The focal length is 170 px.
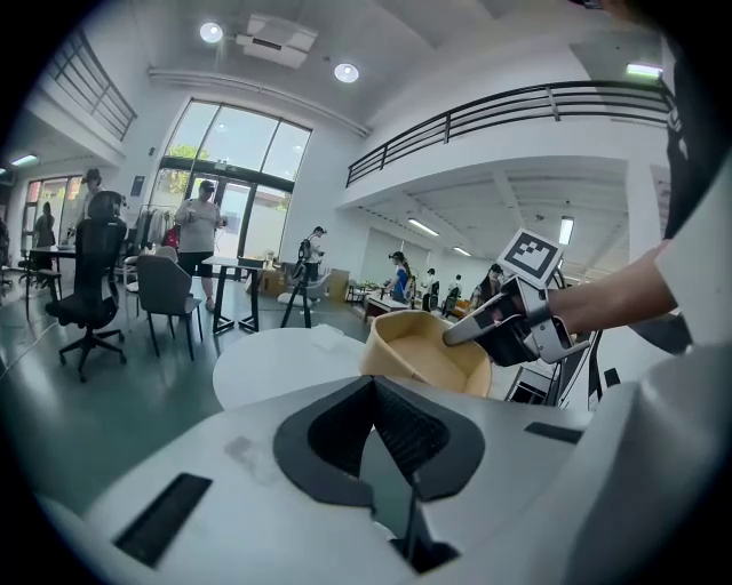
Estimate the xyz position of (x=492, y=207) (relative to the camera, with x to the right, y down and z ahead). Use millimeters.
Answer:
(2354, -1638, 2711)

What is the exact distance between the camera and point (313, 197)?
4.062 m

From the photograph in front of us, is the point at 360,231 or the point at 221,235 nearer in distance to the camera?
the point at 221,235

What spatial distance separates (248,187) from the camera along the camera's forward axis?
3.294 meters

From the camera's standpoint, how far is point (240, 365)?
14.15 inches

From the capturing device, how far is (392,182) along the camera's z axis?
2739 millimetres

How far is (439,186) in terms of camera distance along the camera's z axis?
106.69 inches

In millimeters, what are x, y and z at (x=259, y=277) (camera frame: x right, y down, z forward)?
(-2325, -323, 3262)

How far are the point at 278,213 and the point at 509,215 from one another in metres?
5.277

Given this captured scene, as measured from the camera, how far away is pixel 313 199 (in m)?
4.085

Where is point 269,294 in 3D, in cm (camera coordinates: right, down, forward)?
(-212.3, 3.9, 335.5)

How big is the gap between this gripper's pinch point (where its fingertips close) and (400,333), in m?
0.123

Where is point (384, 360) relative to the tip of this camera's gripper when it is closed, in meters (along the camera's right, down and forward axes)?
(0.004, -0.001, 0.018)

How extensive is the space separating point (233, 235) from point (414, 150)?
4.276 metres

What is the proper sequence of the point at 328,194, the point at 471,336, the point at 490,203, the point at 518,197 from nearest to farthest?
1. the point at 471,336
2. the point at 518,197
3. the point at 490,203
4. the point at 328,194

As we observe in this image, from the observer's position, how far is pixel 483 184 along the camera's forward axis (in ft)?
7.177

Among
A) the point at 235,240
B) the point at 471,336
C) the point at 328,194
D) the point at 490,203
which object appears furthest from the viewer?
the point at 328,194

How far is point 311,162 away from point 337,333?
194.34 inches

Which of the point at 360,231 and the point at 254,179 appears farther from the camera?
the point at 360,231

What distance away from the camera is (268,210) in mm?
3743

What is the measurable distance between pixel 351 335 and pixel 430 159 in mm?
2849

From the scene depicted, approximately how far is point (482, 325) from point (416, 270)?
5.762 meters

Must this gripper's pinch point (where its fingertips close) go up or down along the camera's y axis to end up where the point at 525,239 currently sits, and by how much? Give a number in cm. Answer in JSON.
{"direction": "up", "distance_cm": 12.2}

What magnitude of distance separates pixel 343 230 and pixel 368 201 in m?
1.295

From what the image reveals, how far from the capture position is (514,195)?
79.39 inches

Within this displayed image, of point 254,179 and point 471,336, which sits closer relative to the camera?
point 471,336

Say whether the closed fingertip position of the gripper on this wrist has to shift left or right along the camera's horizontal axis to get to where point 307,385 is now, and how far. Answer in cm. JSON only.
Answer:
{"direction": "left", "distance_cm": 15.8}
